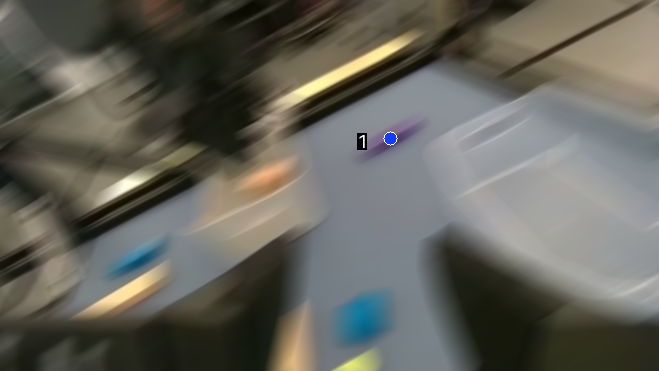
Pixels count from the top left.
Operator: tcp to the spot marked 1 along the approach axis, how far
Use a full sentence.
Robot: The gripper's remaining advance to be level with the spot marked 1 is 36.8 cm.
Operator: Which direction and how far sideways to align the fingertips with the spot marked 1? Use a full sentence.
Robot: For the fingers to line up with the spot marked 1, the hand should shift 7.1 cm to the right.
